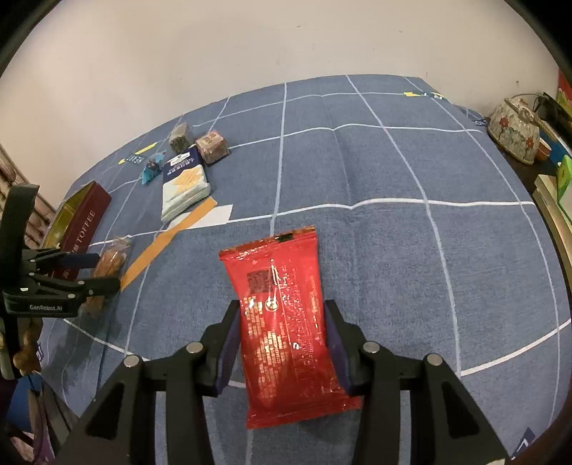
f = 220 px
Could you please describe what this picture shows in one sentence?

A black gripper is positioned around a shiny red packet on a blue cloth with white lines, with several other small items and another black gripper further to the left.

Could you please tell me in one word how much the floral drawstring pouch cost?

Unknown

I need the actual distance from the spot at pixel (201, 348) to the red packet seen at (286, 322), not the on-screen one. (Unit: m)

0.046 m.

